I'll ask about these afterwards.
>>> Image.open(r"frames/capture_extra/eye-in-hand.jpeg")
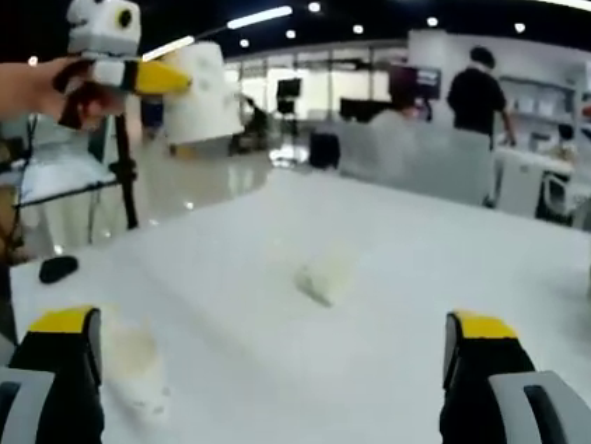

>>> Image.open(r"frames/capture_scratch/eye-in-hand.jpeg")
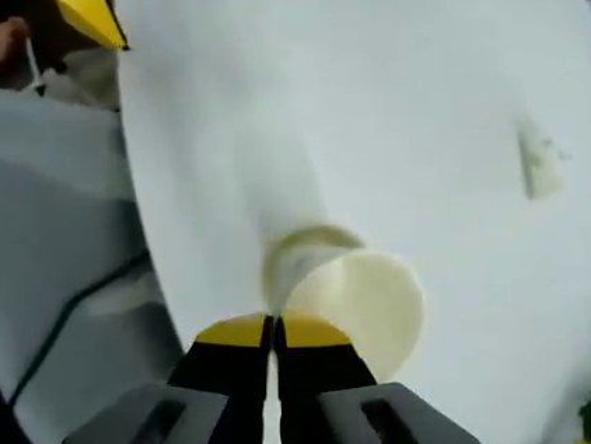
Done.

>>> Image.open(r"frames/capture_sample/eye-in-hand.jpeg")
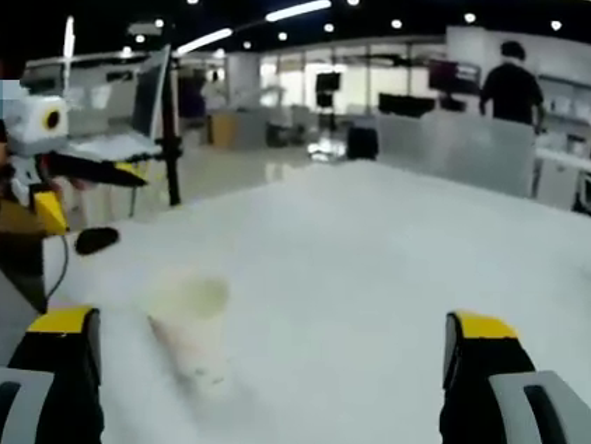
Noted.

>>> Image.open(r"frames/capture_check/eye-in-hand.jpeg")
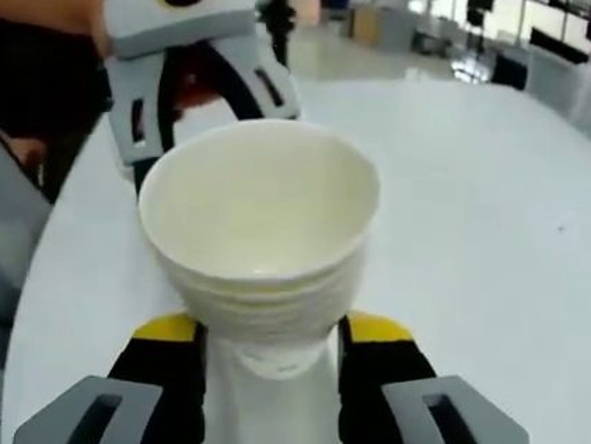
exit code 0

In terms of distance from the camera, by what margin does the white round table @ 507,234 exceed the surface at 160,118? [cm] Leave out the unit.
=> 13.7
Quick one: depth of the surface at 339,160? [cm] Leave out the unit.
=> 10.6
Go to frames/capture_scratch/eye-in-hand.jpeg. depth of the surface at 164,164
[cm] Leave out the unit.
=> 26.9
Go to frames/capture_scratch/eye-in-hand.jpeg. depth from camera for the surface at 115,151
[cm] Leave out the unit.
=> 27.3
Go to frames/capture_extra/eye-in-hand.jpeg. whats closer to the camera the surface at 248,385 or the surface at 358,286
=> surface at 248,385
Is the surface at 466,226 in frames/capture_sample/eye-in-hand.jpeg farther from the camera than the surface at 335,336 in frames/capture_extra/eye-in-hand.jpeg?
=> yes
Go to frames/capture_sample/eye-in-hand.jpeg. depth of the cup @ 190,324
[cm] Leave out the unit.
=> 19.9
